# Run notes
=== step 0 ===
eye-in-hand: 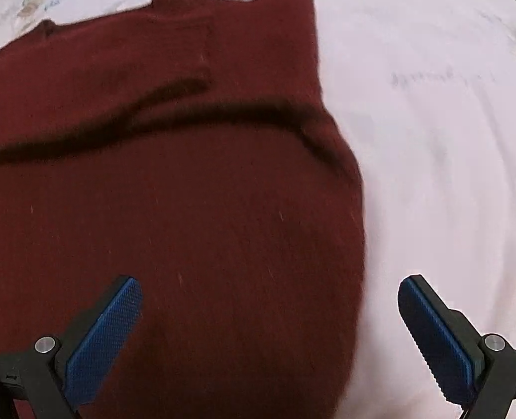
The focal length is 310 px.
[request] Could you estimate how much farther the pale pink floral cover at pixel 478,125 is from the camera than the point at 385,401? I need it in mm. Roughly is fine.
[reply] around 74 mm
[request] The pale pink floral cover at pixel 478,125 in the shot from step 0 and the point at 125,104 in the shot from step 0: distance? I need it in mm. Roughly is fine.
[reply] around 289 mm
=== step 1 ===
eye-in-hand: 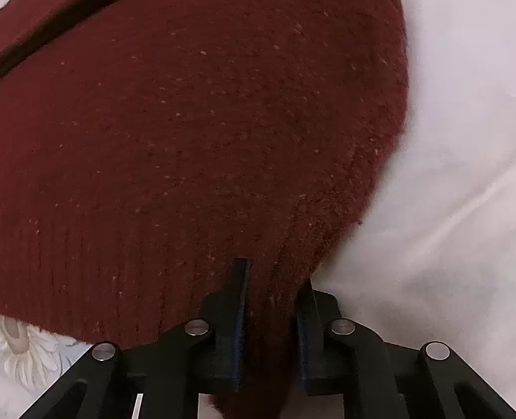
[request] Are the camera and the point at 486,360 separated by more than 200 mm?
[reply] no
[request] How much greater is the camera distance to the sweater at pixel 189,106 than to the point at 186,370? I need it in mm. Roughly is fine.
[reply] around 70 mm
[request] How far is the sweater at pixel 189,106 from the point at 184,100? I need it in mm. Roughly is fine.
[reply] around 5 mm
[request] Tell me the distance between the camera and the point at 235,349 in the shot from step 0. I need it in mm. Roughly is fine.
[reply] around 143 mm
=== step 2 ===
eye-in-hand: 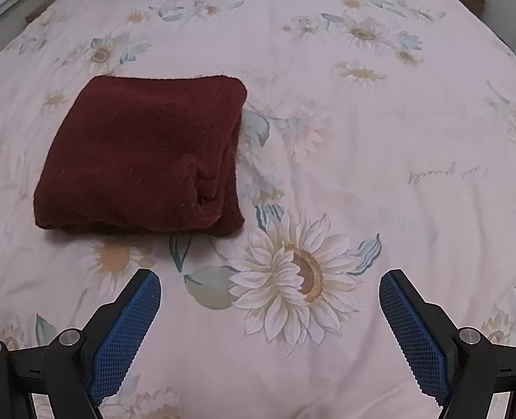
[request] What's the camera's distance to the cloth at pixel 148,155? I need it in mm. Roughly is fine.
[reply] around 295 mm
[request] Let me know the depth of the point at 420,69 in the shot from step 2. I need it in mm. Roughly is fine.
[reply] around 459 mm
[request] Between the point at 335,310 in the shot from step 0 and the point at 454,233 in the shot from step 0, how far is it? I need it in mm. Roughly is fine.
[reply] around 97 mm
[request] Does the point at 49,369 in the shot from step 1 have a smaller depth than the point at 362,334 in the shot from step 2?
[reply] yes
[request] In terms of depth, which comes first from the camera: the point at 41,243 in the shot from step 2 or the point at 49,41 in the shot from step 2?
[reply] the point at 41,243 in the shot from step 2
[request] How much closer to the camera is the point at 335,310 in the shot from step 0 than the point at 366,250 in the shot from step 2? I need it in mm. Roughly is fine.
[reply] 155 mm
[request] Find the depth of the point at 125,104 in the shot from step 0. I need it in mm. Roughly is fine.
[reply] around 208 mm
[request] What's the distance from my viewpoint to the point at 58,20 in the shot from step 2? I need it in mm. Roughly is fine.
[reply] around 764 mm
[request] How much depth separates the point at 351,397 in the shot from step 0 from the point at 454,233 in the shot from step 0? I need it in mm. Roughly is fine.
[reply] around 35 mm
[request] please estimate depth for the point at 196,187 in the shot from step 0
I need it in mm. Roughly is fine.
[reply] around 184 mm
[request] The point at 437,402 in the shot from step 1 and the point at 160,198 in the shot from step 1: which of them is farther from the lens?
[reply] the point at 160,198 in the shot from step 1
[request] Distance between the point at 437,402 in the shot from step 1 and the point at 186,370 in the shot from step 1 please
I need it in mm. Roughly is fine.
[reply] around 59 mm
